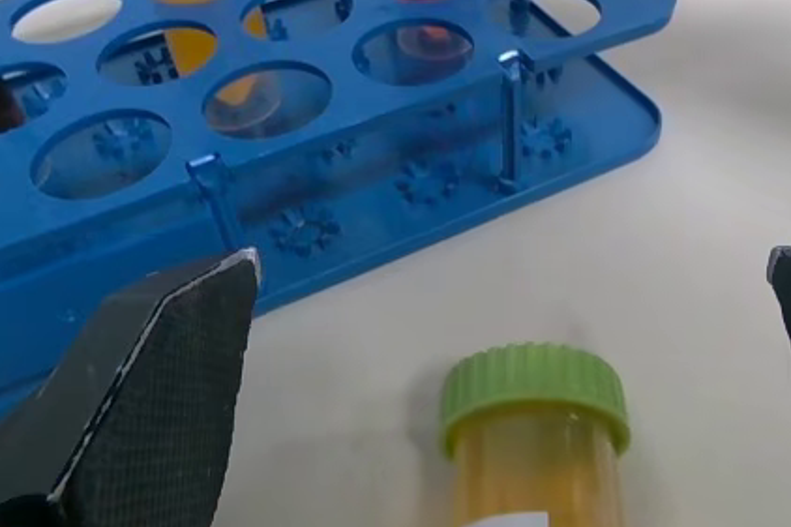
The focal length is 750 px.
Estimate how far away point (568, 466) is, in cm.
12.3
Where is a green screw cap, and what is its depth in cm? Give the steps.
Position in the image: (518, 374)
Opposite edges: (440, 401), (622, 397)
Size in pixels = sqrt((622 - 440)^2 + (401 - 397)^2) = 182 px
True size: about 3.2 cm
Distance = focal length * true size / size in pixels = 750 * 3.2 / 182 = 13.2 cm
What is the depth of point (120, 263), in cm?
15.1
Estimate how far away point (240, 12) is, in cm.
19.0
